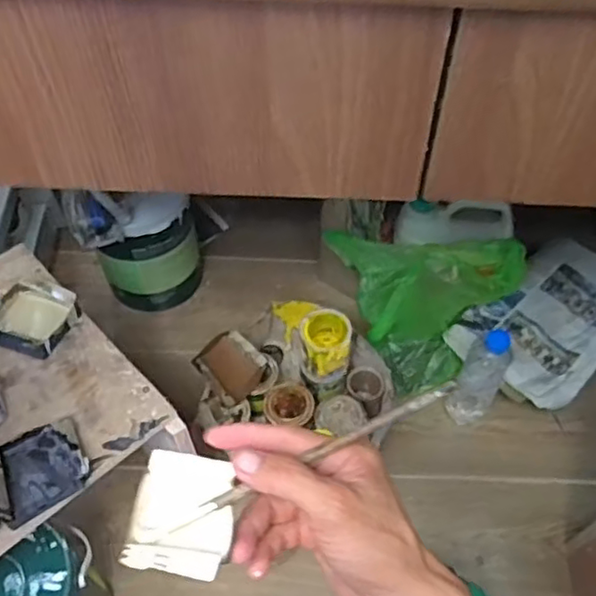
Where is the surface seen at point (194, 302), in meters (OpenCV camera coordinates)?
(-0.180, 0.010, 1.130)

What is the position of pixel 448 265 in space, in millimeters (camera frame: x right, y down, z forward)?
(204, -44, 873)

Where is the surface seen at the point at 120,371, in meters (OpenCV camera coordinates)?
(-0.187, 0.078, 0.685)

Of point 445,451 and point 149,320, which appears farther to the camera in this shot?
point 149,320

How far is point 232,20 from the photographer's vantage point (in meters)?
0.369

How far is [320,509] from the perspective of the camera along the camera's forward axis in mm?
327

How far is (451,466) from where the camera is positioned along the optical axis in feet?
3.259

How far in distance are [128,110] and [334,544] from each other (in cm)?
29.0

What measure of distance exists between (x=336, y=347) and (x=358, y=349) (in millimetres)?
82

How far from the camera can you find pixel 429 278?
2.928 feet

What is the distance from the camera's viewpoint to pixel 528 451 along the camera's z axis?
967 millimetres

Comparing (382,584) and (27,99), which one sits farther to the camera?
(27,99)

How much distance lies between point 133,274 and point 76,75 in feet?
2.101

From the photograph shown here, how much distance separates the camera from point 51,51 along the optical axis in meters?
0.388

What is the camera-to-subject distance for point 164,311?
3.755 ft

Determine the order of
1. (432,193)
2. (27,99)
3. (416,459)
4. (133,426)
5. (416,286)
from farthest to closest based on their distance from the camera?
1. (416,459)
2. (416,286)
3. (133,426)
4. (432,193)
5. (27,99)

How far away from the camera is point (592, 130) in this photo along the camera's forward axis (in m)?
0.419

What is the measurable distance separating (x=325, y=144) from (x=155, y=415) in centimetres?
34.9

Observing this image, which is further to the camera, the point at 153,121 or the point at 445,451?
the point at 445,451

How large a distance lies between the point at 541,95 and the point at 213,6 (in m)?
0.199

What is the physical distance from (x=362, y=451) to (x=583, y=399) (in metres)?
0.724

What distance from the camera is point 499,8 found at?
0.344 meters

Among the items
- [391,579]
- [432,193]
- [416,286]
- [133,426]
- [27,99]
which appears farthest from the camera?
[416,286]
